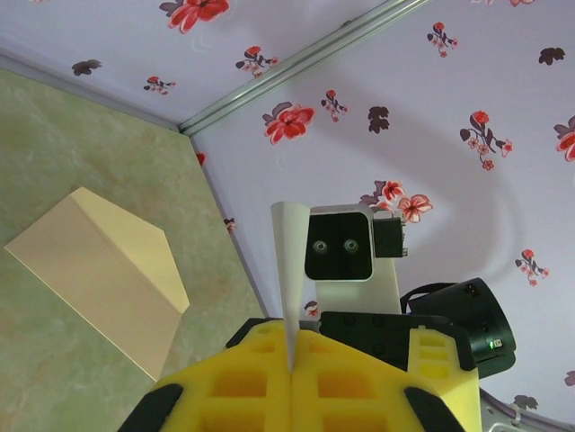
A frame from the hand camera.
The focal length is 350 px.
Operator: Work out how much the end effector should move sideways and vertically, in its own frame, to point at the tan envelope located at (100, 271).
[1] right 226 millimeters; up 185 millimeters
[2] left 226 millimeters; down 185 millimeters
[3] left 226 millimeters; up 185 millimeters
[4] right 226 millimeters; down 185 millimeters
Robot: [2] left 226 millimeters; down 185 millimeters
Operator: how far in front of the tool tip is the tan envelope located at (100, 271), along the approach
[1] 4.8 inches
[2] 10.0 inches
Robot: [2] 10.0 inches
